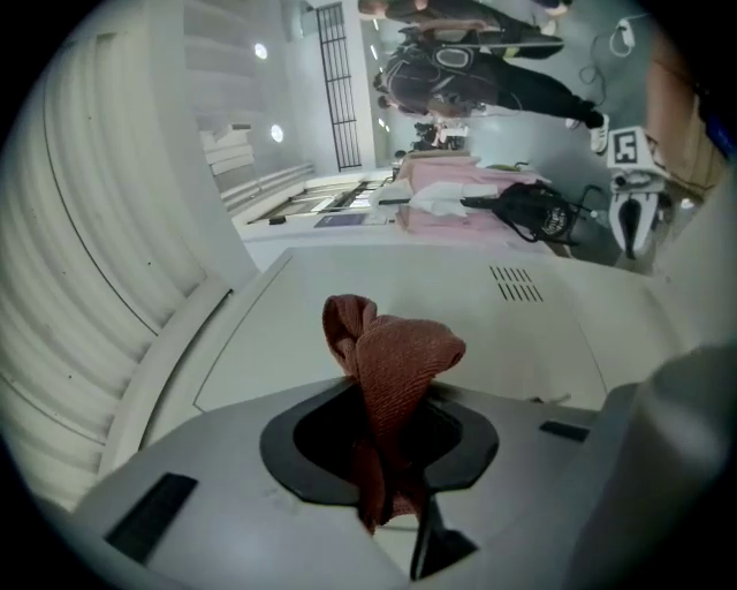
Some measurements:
Relative to the camera, point (515, 292) is deeper than point (480, 385) by 6.3 cm.
The photo places point (343, 201) at a depth of 284.2 cm.
The scene depth at point (448, 205) is 75.6 cm.
Weighing point (531, 309) against point (268, 227) for camera distance, the nearer is point (531, 309).
The distance from point (480, 385) to point (448, 205) is 86.5 cm.
